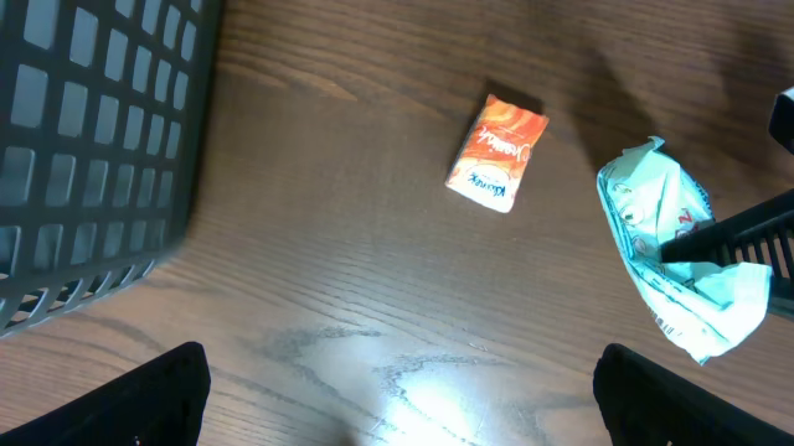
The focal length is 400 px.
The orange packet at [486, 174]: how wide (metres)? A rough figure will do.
0.05
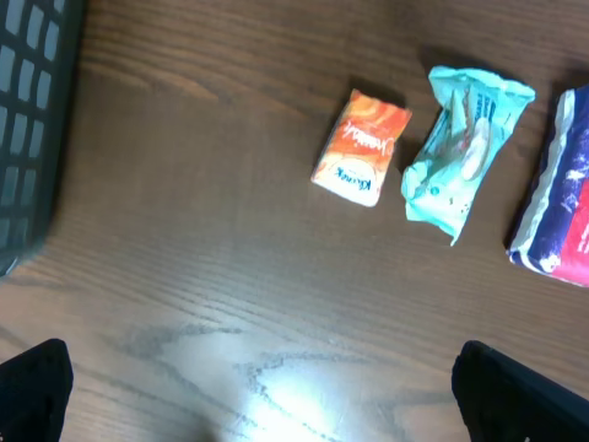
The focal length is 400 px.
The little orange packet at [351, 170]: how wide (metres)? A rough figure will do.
0.04
